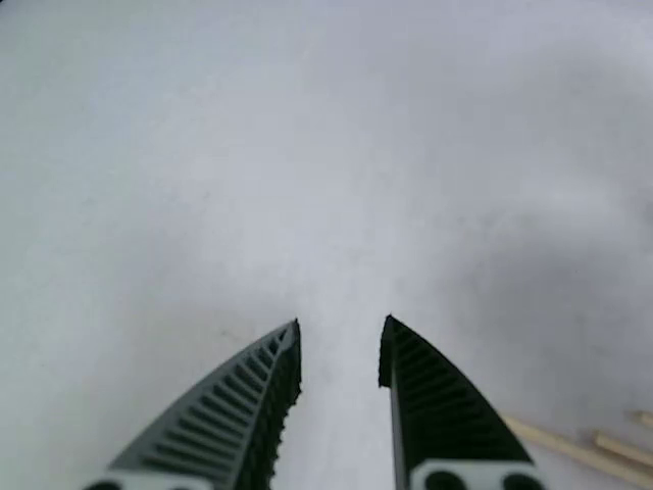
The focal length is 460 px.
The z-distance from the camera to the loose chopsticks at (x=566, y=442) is 169 millimeters.
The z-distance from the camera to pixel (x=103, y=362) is 196 millimeters.
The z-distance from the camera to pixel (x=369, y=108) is 245 millimeters.
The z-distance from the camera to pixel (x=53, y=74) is 276 millimeters.
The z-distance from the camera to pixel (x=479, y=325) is 190 millimeters.
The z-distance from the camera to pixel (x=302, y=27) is 278 millimeters.
